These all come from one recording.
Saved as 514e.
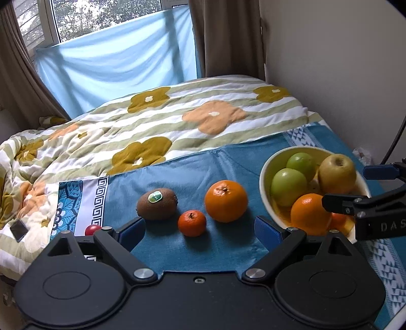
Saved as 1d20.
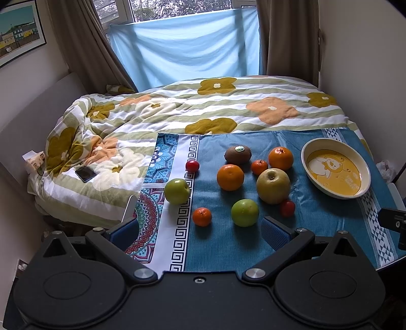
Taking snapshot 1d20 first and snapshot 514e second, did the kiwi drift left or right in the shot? left
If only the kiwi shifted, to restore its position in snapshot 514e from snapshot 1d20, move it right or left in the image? left
